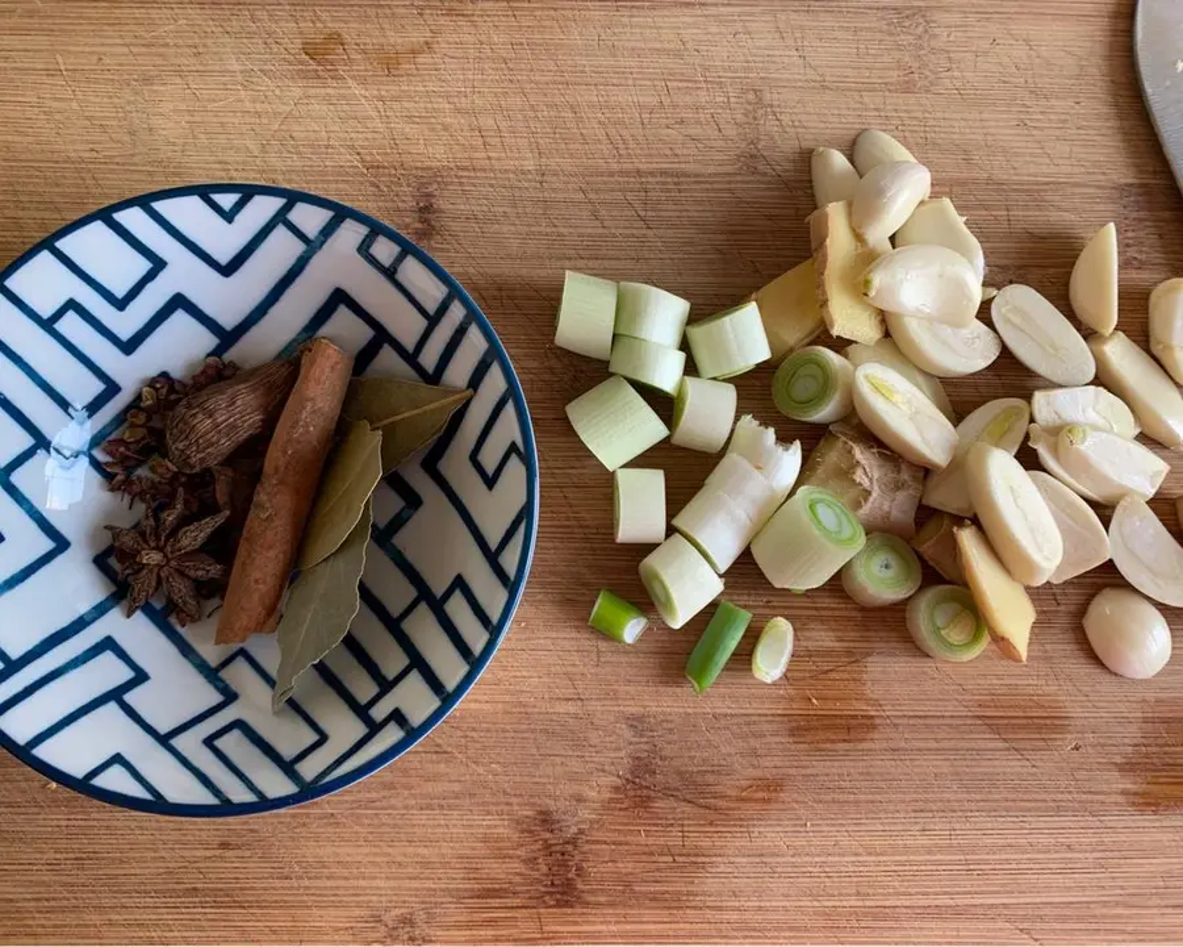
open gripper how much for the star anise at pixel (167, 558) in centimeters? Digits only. 2.7
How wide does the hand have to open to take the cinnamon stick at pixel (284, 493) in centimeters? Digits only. 1.1
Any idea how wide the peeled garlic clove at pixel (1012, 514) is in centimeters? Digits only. 1.4
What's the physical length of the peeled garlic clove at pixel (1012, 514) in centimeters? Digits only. 3.3
